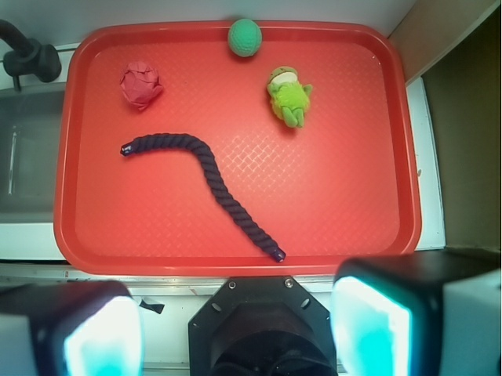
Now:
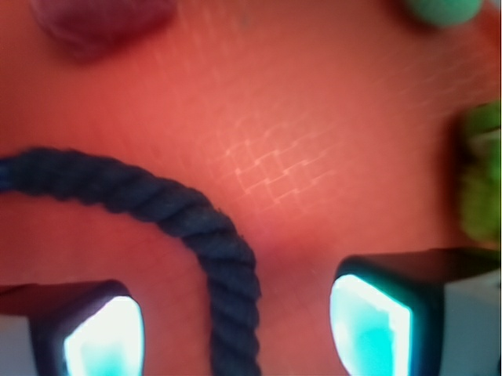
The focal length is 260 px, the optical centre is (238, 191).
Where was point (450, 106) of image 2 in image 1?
[264, 82]
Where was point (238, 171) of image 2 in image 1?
[198, 127]
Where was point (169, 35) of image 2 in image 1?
[164, 95]
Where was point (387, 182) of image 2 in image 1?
[248, 115]
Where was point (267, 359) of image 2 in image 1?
[228, 184]
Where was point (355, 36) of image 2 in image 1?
[222, 74]
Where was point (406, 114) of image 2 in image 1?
[248, 91]
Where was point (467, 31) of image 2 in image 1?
[266, 51]
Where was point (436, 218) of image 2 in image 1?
[272, 120]
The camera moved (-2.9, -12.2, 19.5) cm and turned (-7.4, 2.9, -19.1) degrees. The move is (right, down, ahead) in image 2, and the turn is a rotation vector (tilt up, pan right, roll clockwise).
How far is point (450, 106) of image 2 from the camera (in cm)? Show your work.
Same point in image 1: (264, 82)
Lens distortion: too large to triangulate
Estimated depth ≈ 10.9 cm
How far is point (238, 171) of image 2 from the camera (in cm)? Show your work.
Same point in image 1: (198, 127)
Lens distortion: small
Corrected for the turn = (198, 127) rotated by (7.4, -2.9, 19.1) degrees = (213, 77)
Shift in y = 77 - 171 = -94 px
Pixels from centre = 77 - 191 = -114 px
Depth = (focal length × move down - pixels from centre × move ahead) / shift = (260 × (-12.2) - (-114) × 19.5) / (-94) = (-3172 - (-2223)) / (-94) = -949 / (-94) = 10.1 cm
